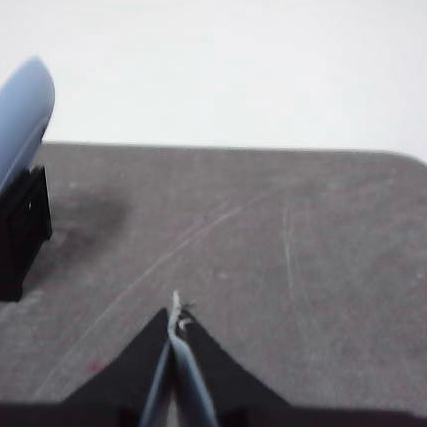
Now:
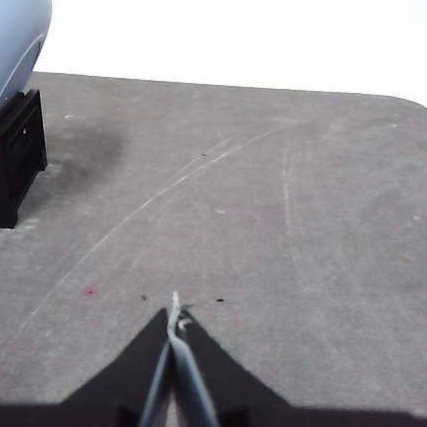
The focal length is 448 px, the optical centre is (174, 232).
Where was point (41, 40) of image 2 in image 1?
[46, 122]
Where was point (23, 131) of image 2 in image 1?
[28, 204]
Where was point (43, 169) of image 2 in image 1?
[48, 239]
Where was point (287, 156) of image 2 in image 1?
[287, 216]
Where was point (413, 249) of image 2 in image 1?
[419, 310]
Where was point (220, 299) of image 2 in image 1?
hidden
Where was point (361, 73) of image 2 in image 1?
[355, 131]
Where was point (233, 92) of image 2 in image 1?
[232, 153]
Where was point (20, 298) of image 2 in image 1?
[24, 377]
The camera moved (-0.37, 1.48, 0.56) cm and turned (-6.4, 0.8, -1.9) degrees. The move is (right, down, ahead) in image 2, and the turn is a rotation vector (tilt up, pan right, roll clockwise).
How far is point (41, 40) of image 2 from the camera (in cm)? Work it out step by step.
In image 1: (46, 122)
Lens distortion: small
With the camera's turn undone = (46, 122) rotated by (6.4, -0.8, 1.9) degrees = (39, 62)
Parallax in y = 62 - 40 = 22 px
Pixels from centre = 62 - 232 = -170 px
Depth = (focal length · move down - pixels from centre · move ahead) / parallax = (448 · 1.48 - (-170) · 0.56) / 22 = (663.04 - (-95.2)) / 22 = 758.24 / 22 = 34.5 cm
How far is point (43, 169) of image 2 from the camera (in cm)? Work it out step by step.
In image 1: (48, 239)
Lens distortion: small
With the camera's turn undone = (48, 239) rotated by (6.4, -0.8, 1.9) degrees = (41, 184)
Parallax in y = 184 - 169 = 15 px
Pixels from centre = 184 - 232 = -48 px
Depth = (focal length · move down - pixels from centre · move ahead) / parallax = (448 · 1.48 - (-48) · 0.56) / 15 = (663.04 - (-26.88)) / 15 = 689.92 / 15 = 46.0 cm
